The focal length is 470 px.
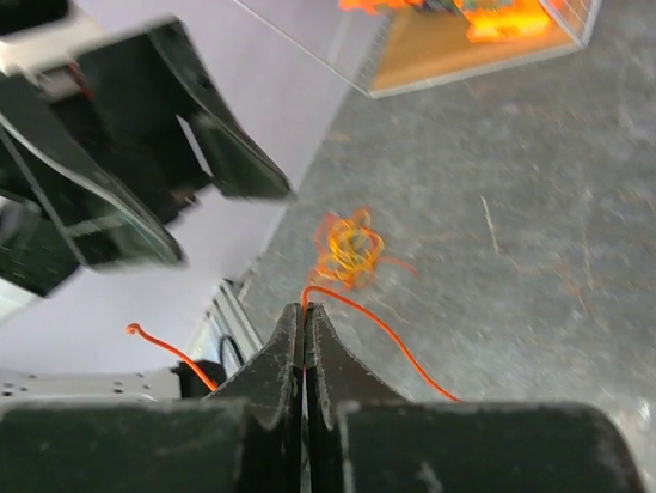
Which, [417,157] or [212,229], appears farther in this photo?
[212,229]

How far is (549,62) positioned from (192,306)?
678mm

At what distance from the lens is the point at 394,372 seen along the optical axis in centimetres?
49.3

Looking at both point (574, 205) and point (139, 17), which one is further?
point (139, 17)

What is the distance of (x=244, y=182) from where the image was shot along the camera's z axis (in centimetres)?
24.6

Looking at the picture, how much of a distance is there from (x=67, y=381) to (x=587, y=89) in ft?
1.912

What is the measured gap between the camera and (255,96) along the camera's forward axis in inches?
29.02

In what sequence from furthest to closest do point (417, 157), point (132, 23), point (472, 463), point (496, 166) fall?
point (132, 23)
point (417, 157)
point (496, 166)
point (472, 463)

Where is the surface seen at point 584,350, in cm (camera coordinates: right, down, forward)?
(19.5, 7.9, 35.8)

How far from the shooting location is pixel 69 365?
0.796 metres

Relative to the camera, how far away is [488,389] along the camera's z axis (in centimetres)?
40.7

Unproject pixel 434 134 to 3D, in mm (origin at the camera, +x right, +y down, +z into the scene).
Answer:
(125, -131, 557)

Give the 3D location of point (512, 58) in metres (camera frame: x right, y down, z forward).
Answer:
(0.190, -0.194, 0.491)

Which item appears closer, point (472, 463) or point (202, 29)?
point (472, 463)

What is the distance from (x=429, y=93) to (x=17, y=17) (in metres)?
0.464

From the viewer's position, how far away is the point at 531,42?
1.557 feet

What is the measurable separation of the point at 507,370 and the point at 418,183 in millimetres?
240

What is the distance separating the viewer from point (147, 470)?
31 millimetres

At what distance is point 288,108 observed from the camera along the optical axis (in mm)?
770

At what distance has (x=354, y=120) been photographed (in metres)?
0.698

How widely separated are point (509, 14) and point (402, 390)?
0.506 meters

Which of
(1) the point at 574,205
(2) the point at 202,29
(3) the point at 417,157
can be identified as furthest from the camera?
(2) the point at 202,29

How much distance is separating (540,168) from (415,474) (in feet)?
1.484
